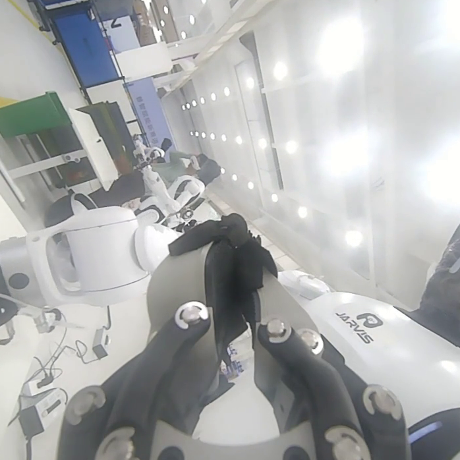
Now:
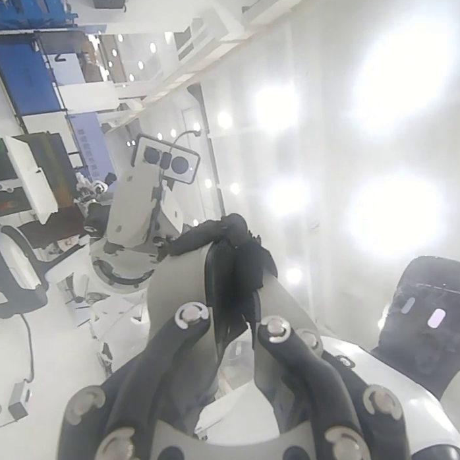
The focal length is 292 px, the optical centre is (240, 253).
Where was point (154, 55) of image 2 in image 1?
[205, 5]
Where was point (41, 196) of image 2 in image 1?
[104, 164]
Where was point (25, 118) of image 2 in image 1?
[88, 89]
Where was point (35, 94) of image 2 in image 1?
[95, 64]
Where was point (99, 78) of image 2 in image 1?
[152, 40]
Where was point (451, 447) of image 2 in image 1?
out of view
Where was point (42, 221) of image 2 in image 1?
[106, 188]
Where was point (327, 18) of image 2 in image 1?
out of view
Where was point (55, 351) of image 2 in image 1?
[127, 304]
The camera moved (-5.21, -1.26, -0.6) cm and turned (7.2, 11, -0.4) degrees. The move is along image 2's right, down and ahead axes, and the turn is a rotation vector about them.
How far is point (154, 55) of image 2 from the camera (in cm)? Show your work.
Match in image 1: (205, 5)
Lens distortion: small
With the camera's turn undone = (205, 5) rotated by (-7.2, -11, 0.4) degrees = (154, 54)
Parallax in y = 54 − 55 = -1 px, too small to triangulate
Depth by eye ≈ 1006.7 cm
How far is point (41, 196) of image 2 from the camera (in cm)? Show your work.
Match in image 1: (104, 164)
Lens distortion: small
With the camera's turn undone = (104, 164) rotated by (-7.2, -11, 0.4) degrees = (35, 194)
Parallax in x = 35 − 41 = -6 px, too small to triangulate
Depth by eye ≈ 208.2 cm
